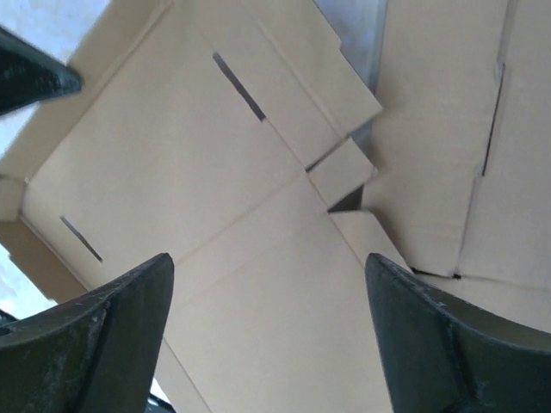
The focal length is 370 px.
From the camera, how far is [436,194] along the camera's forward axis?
207 millimetres

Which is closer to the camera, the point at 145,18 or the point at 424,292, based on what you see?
the point at 424,292

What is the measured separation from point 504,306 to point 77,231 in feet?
1.043

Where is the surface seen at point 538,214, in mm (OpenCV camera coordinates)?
(144, 4, 201)

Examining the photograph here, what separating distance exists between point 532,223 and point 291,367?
0.623 ft

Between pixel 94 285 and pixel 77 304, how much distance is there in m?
0.262

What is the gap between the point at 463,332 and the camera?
73 mm

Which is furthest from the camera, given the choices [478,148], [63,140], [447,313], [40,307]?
[40,307]

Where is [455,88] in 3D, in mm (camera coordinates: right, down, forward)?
(96, -63, 196)

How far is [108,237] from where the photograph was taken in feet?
1.002

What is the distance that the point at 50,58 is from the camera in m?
0.227

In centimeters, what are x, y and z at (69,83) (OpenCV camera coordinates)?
(-13.1, -7.8, 23.6)

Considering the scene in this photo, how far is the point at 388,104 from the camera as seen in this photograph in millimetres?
211

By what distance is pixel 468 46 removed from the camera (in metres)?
0.190

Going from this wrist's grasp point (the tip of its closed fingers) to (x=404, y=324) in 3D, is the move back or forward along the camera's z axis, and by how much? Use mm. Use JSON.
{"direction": "back", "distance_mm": 50}

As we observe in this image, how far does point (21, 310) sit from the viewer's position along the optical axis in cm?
37.8

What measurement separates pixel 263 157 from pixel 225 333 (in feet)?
0.473

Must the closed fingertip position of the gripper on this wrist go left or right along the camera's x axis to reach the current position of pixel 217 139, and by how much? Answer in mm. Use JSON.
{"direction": "left", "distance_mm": 37}

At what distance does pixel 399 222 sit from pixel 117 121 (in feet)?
0.681

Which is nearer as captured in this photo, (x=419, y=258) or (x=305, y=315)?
(x=419, y=258)

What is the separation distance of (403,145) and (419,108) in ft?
0.071

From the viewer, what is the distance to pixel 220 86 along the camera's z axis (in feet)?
0.804

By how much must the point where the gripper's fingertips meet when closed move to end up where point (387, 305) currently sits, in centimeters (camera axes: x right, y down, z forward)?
(3.7, 0.9, -3.5)

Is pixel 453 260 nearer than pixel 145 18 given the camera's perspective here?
Yes

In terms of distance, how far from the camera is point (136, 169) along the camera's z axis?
10.93 inches

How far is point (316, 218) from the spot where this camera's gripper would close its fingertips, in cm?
10.5

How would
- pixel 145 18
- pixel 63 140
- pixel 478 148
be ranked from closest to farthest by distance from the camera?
1. pixel 478 148
2. pixel 145 18
3. pixel 63 140
